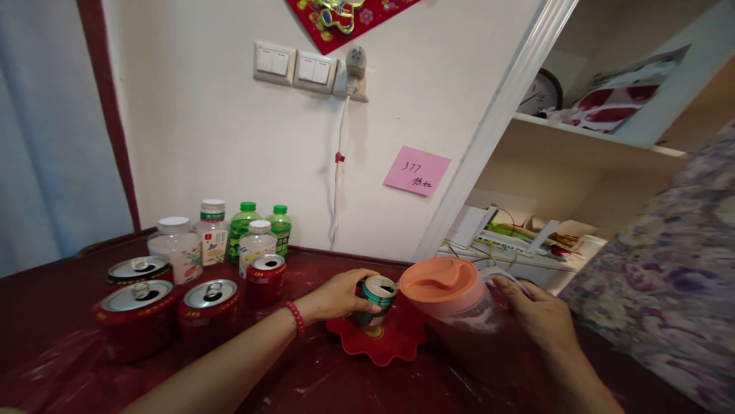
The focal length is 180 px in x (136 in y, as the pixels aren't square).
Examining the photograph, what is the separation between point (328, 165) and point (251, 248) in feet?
1.023

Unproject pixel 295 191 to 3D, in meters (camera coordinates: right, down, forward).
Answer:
(-0.187, -0.054, 0.510)

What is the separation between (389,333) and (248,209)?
44.9 cm

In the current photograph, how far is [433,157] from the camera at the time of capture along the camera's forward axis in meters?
0.472

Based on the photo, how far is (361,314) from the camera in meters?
0.317

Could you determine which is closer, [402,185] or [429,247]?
[402,185]

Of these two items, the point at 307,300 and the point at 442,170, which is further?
the point at 442,170

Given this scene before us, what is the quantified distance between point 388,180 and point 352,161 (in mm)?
115

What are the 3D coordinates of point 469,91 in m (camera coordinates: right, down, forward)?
(0.249, -0.350, 0.418)

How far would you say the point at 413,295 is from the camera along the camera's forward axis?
10.40 inches

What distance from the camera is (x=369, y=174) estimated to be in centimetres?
49.0

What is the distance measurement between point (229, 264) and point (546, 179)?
1.426 meters

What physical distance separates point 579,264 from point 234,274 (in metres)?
1.147

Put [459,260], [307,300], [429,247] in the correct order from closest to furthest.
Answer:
[307,300] → [459,260] → [429,247]

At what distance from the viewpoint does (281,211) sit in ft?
1.452

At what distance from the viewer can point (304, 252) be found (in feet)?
1.850

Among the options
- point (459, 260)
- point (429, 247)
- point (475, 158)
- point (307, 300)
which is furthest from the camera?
point (429, 247)

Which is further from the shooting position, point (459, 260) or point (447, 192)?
point (447, 192)

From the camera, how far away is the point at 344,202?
521 mm

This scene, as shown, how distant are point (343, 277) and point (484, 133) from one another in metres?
0.540

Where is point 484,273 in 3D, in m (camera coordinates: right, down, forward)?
(0.176, 0.127, 0.259)

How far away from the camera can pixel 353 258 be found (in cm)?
57.0

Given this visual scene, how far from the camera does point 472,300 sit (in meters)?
0.232
